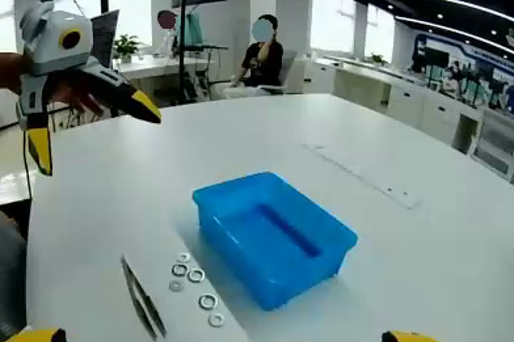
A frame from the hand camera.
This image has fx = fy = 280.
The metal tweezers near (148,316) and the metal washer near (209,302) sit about 6.2cm from each other.
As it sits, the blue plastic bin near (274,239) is 5.5cm tall.
